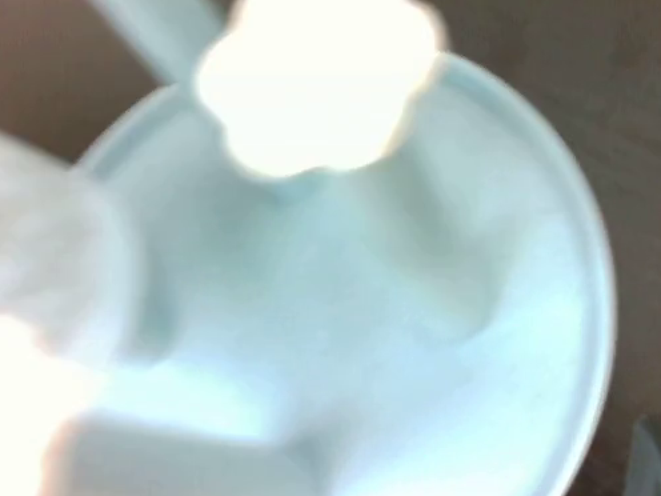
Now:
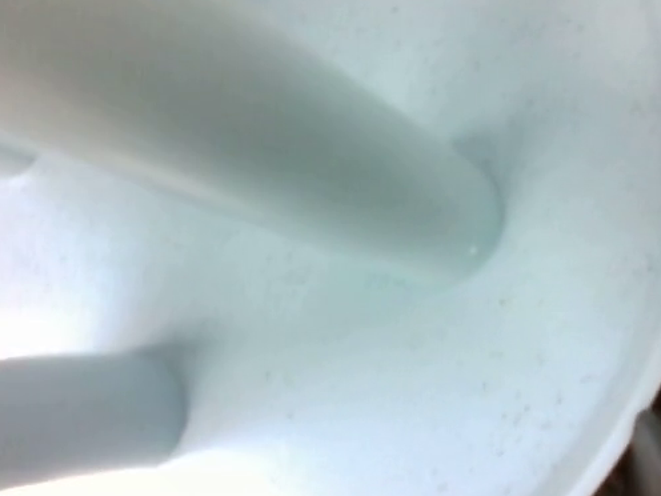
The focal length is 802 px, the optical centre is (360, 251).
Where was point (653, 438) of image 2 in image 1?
on the gripper
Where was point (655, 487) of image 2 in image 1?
on the gripper
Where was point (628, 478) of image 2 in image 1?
on the gripper
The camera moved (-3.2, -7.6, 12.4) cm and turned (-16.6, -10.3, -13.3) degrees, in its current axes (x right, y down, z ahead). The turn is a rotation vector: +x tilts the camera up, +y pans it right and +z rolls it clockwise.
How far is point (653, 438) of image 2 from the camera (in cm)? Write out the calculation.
Match in image 1: it moves with the camera, so can't triangulate
Depth by eye ≈ 10.7 cm
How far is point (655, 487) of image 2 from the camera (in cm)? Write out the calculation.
Match in image 1: it moves with the camera, so can't triangulate
Depth by eye ≈ 10.1 cm
